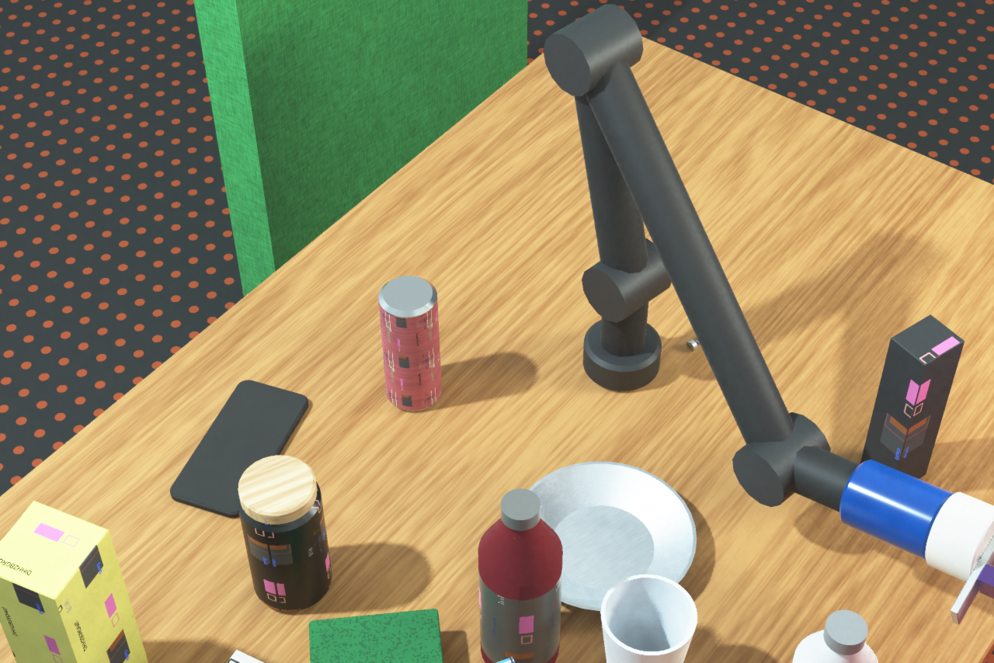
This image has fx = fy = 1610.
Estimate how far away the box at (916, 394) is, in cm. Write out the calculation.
Real size: about 6.2 cm
Edge pixels: (879, 384), (946, 403)
Apparent size = sqrt((946 - 879)^2 + (403 - 384)^2) = 70 px
Distance = focal length * real size / apparent size = 1610 * 6.2 / 70 = 142.6 cm
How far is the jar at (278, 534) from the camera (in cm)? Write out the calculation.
Real size: about 6.6 cm
Edge pixels: (244, 541), (324, 525)
Apparent size = sqrt((324 - 244)^2 + (541 - 525)^2) = 82 px
Distance = focal length * real size / apparent size = 1610 * 6.6 / 82 = 129.6 cm
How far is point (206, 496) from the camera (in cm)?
144.6
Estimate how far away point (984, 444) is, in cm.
149.2
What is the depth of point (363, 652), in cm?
130.0
